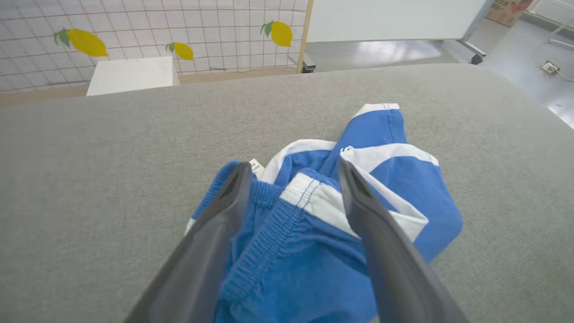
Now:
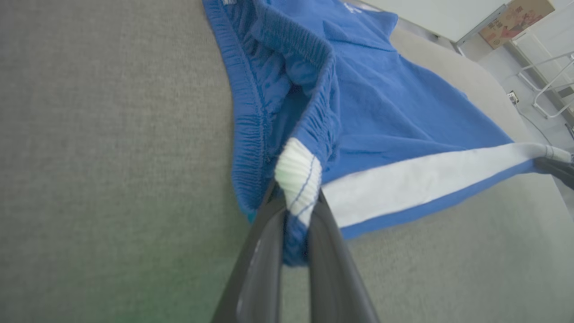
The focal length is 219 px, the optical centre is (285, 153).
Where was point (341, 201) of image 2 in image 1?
hidden
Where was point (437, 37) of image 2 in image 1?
[441, 41]
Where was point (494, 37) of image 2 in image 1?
[506, 15]
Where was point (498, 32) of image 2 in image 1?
[508, 10]
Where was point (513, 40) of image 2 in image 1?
[529, 10]
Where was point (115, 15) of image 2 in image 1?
[161, 153]
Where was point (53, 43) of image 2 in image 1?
[133, 182]
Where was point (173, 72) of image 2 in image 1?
[199, 178]
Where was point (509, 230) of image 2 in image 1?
[526, 226]
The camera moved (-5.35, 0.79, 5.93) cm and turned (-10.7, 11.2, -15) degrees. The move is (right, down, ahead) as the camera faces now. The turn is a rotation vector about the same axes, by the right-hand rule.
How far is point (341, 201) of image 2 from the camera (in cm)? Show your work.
In image 1: hidden, so can't triangulate
Estimated depth ≈ 13.2 cm
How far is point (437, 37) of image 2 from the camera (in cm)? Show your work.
In image 1: (441, 41)
Lens distortion: small
Without the rotation = (441, 41) rotated by (10.7, -11.2, 15) degrees = (422, 42)
Parallax in x = 422 - 437 = -15 px
Pixels from centre = 422 - 285 = 137 px
Depth = (focal length × move right - pixels from centre × move ahead) / parallax = (219 × (-5.35) - 137 × 5.93) / (-15) = (-1171.65 - 812.41) / (-15) = -1984.06 / (-15) = 132.3 cm
